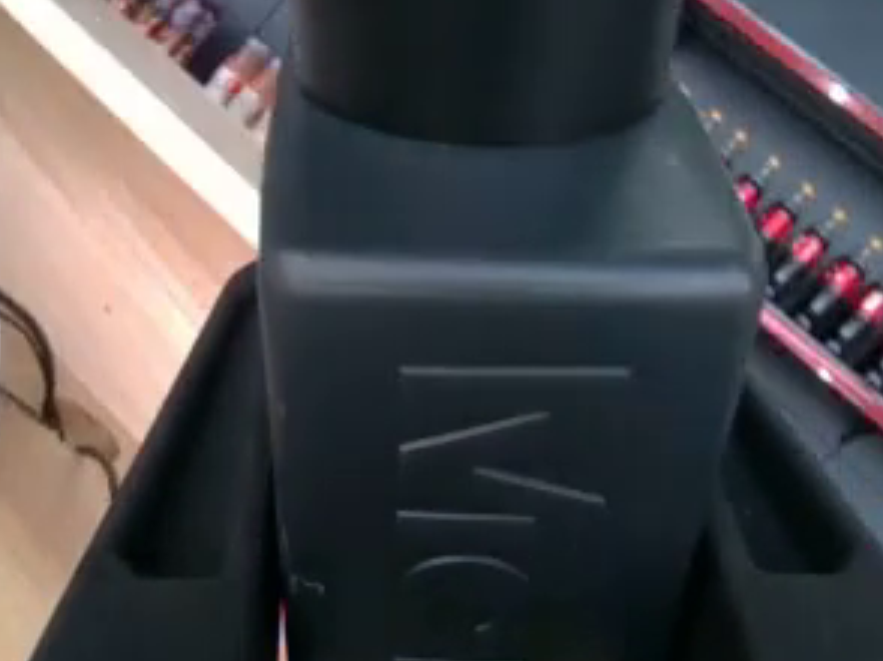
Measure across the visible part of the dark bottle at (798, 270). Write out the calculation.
Physical size ≈ 21.4 cm
Edge pixels: (775, 305), (840, 207)
Size in pixels = √((840 - 775)² + (305 - 207)²) = 118 px
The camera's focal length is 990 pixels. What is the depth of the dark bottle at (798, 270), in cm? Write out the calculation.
Depth = focal length · physical size / size in pixels = 990 · 21.4 / 118 = 179.5 cm
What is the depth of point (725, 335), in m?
0.068
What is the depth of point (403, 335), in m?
0.068
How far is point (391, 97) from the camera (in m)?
0.073
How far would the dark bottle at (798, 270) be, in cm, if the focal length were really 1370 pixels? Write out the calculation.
Depth = focal length · physical size / size in pixels = 1370 · 21.4 / 118 = 248.5 cm
